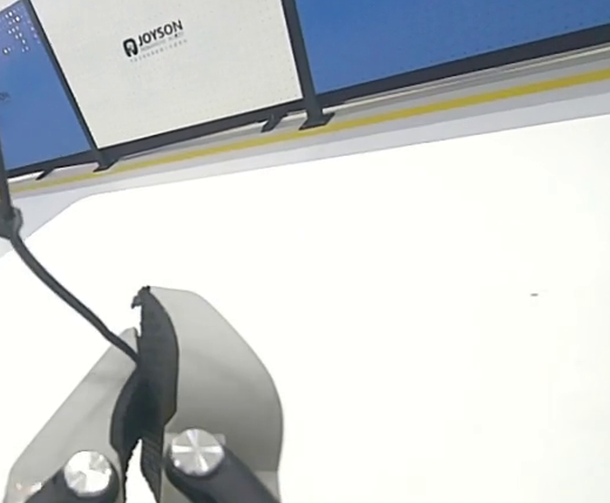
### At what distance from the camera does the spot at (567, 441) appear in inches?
From the lens, the spot at (567, 441) is about 9.1 inches away.

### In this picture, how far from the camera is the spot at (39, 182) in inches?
The z-distance from the camera to the spot at (39, 182) is 124.9 inches.

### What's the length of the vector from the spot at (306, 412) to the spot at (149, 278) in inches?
The spot at (306, 412) and the spot at (149, 278) are 8.4 inches apart.

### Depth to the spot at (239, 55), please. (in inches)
The camera depth at the spot at (239, 55) is 99.8 inches.

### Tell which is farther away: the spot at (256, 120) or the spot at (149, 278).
Between the spot at (256, 120) and the spot at (149, 278), the more distant from the lens is the spot at (256, 120).

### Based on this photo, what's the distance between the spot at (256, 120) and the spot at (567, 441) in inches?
Between the spot at (256, 120) and the spot at (567, 441), the distance is 101.1 inches.

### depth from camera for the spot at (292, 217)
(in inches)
Seen from the camera, the spot at (292, 217) lies at a depth of 17.9 inches.

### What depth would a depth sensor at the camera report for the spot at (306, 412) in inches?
The distance from the camera to the spot at (306, 412) is 10.6 inches.

